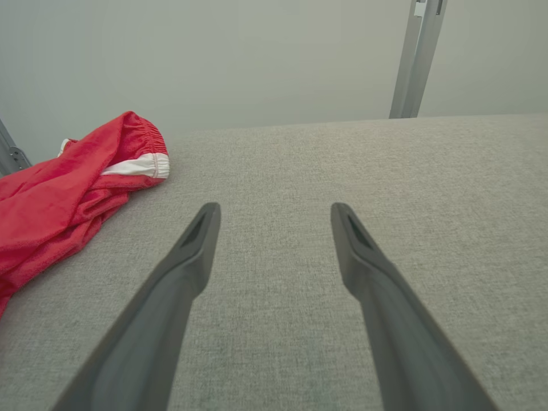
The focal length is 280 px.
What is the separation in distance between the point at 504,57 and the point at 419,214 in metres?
0.667

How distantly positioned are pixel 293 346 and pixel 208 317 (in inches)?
2.00

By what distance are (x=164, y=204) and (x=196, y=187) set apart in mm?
34

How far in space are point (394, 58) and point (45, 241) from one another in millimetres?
692

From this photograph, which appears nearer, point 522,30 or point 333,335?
point 333,335

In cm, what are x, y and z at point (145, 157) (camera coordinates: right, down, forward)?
(-11.6, -4.4, 24.5)

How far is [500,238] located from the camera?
0.197m

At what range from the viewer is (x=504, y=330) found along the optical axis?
0.151 meters

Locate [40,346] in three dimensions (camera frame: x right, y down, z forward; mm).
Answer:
(-136, 83, 153)

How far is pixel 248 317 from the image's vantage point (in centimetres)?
16.2

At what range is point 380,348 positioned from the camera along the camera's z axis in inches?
2.66

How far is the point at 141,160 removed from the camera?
0.242 m

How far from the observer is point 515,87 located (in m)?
0.663

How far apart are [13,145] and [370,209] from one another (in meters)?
0.876

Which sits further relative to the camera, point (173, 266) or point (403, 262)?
point (403, 262)

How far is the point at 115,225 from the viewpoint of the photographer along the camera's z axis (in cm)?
22.8

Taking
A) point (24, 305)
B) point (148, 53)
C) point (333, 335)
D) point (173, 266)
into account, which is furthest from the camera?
point (148, 53)

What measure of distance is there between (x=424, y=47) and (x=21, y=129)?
0.969 meters

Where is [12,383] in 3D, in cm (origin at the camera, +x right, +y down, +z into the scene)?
(-14.1, 9.7, 13.8)

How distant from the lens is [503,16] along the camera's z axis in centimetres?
56.4

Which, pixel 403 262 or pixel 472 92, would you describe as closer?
pixel 403 262

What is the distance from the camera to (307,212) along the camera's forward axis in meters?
0.225

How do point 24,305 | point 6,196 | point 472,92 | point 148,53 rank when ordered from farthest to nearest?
point 472,92
point 148,53
point 6,196
point 24,305
